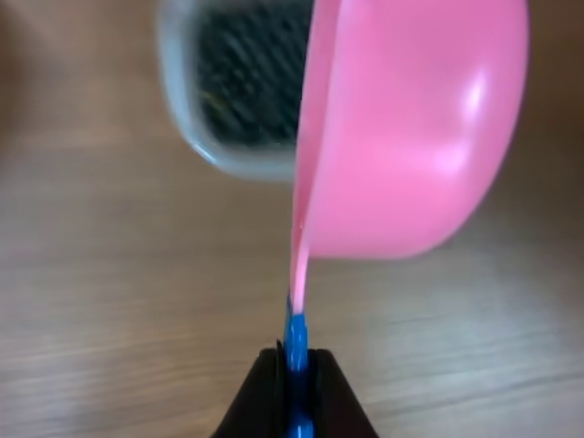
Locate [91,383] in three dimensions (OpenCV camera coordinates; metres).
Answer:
(-0.154, 0.127, 0.335)

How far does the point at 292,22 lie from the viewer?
0.25 meters

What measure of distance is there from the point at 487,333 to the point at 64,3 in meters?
0.41

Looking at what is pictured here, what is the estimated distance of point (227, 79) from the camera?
25.2 cm

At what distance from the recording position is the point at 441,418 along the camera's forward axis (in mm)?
394

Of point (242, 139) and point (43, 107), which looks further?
point (43, 107)

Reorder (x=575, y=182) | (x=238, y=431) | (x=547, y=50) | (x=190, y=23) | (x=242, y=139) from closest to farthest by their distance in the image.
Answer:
(x=238, y=431)
(x=190, y=23)
(x=242, y=139)
(x=547, y=50)
(x=575, y=182)

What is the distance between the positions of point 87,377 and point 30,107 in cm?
20.1

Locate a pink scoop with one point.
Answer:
(422, 119)

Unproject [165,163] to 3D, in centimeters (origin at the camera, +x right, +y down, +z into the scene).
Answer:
(-8.9, -3.9, 30.6)

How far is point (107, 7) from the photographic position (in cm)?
27.8

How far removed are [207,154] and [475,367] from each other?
1.013 ft

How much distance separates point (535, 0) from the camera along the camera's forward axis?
0.32 m

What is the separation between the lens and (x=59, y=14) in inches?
10.81

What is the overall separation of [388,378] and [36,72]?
35.5 centimetres

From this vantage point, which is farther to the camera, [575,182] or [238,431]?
[575,182]

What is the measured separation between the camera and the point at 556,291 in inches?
15.01

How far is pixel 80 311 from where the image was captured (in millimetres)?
321
